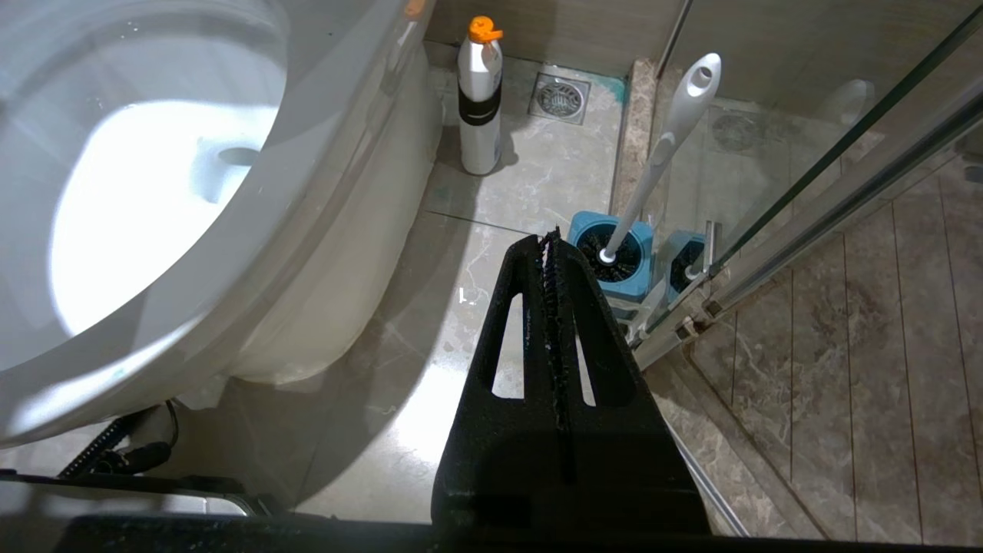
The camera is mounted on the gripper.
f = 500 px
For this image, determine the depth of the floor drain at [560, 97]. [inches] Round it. 35
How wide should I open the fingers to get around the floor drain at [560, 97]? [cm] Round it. 10
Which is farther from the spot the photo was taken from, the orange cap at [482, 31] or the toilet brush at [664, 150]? orange cap
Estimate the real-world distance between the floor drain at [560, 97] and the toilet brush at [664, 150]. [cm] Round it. 53
